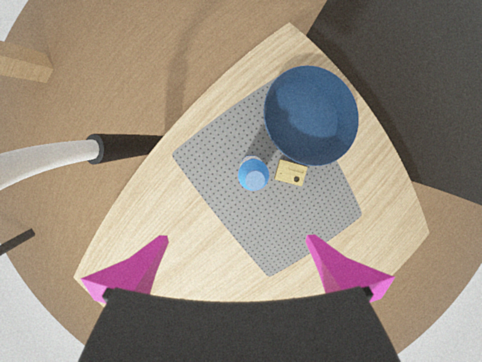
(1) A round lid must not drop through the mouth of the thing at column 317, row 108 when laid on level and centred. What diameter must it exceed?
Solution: 8 inches.
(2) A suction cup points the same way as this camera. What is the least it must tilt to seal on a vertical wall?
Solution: 79 degrees.
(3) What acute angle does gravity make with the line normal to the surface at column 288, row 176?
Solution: 0 degrees.
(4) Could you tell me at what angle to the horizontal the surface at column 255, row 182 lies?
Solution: 0 degrees.
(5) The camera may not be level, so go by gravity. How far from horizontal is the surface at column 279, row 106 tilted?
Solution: 0 degrees.
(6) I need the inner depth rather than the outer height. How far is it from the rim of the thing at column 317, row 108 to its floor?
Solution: 3 inches.
